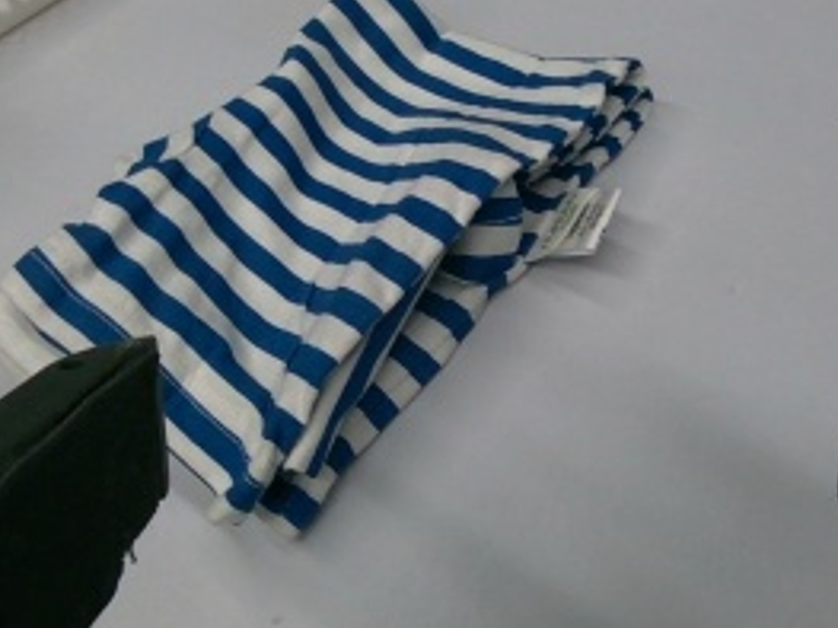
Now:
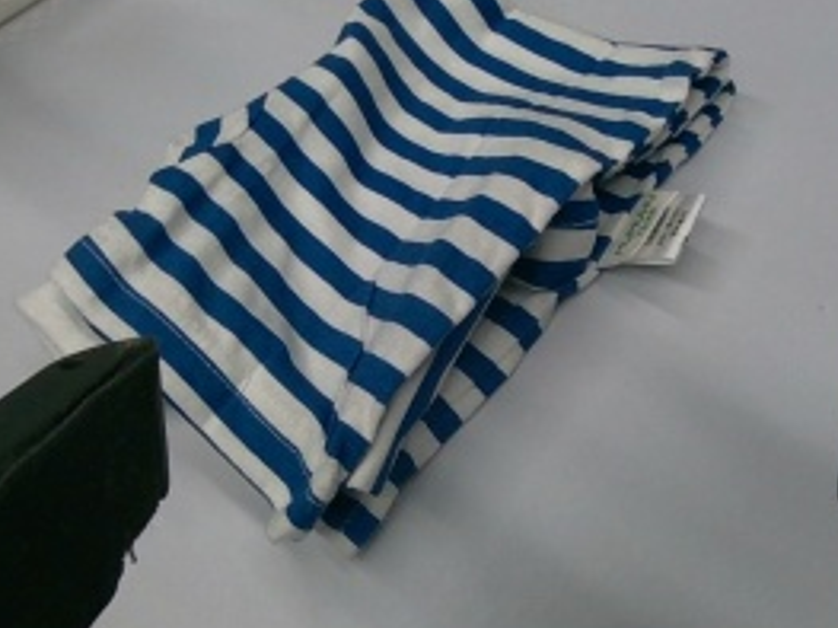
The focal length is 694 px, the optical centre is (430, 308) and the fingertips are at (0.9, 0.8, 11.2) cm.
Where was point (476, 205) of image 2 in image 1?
[406, 205]
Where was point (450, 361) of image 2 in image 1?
[384, 350]
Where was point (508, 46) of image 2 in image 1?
[443, 64]
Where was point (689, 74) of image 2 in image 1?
[604, 81]
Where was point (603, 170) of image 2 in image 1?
[524, 169]
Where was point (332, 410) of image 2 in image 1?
[270, 399]
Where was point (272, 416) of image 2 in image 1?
[214, 408]
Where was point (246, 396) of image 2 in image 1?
[190, 392]
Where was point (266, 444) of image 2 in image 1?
[208, 435]
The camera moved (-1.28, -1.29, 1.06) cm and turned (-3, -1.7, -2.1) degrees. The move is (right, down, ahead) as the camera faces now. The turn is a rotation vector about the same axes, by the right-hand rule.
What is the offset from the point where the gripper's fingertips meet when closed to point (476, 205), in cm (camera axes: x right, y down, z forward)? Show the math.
Same point in image 1: (406, 205)
Lens distortion: small
Without the rotation = (406, 205) rotated by (3, 1.7, 2.1) degrees = (431, 167)
Shift in x = 431 - 476 = -45 px
Pixels from centre = 431 - 430 = 1 px
Depth = (focal length × move right - pixels from centre × move ahead) / shift = (694 × (-1.28) - 1 × 1.06) / (-45) = (-888.32 - 1.06) / (-45) = -889.38 / (-45) = 19.8 cm
Right of the camera = (x - centre x) × depth / focal length = (476 - 430) × 19.8 / 694 = 1.3 cm
Down from the camera = (y - centre y) × depth / focal length = (205 - 308) × 19.8 / 694 = -2.9 cm
Offset = (right, down, depth) - fingertips = (1.3, -2.9, 19.8) - (0.9, 0.8, 11.2) = (0.4, -3.7, 8.6) cm
Between the fingers? no
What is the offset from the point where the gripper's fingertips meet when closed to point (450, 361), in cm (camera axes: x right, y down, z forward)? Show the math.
Same point in image 1: (384, 350)
Lens distortion: small
Without the rotation = (384, 350) rotated by (3, 1.7, 2.1) degrees = (404, 312)
Shift in y = 312 - 361 = -49 px
Pixels from centre = 312 - 308 = 4 px
Depth = (focal length × move down - pixels from centre × move ahead) / shift = (694 × (-1.29) - 4 × 1.06) / (-49) = (-895.26 - 4.24) / (-49) = -899.5 / (-49) = 18.4 cm
Right of the camera = (x - centre x) × depth / focal length = (450 - 430) × 18.4 / 694 = 0.5 cm
Down from the camera = (y - centre y) × depth / focal length = (361 - 308) × 18.4 / 694 = 1.4 cm
Offset = (right, down, depth) - fingertips = (0.5, 1.4, 18.4) - (0.9, 0.8, 11.2) = (-0.4, 0.6, 7.2) cm
Between the fingers? no
